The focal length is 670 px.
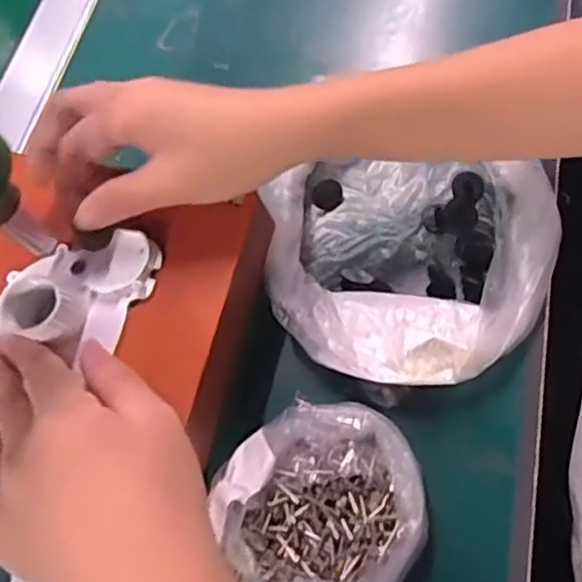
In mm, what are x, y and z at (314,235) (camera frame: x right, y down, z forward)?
(16, -36, 422)

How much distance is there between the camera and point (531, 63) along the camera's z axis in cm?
31.7

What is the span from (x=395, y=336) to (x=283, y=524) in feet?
0.34

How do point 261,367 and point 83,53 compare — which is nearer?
point 261,367

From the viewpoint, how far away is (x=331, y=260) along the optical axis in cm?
41.2

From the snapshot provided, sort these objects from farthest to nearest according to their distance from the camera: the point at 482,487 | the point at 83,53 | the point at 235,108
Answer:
the point at 83,53 > the point at 482,487 > the point at 235,108

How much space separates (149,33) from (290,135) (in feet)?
0.79

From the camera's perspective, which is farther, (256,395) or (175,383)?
(256,395)

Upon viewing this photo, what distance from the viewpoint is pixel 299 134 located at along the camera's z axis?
0.32 m

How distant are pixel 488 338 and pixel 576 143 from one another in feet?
0.38

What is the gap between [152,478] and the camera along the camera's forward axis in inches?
11.46

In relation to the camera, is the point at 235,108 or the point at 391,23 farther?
the point at 391,23

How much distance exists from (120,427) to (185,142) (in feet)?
0.40

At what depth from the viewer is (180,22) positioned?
1.615ft

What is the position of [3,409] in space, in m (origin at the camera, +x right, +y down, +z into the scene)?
(-0.116, 0.046, 0.325)

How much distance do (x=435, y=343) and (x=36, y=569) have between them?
0.19 metres

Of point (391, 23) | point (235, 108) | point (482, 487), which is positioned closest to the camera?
point (235, 108)

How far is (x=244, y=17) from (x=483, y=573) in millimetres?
385

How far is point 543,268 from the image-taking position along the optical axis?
36.2cm

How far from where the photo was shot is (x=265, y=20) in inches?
18.62

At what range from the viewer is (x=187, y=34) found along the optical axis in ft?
1.59

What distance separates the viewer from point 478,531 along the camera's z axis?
349 mm

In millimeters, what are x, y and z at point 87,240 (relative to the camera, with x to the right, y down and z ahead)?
(-94, -27, 348)
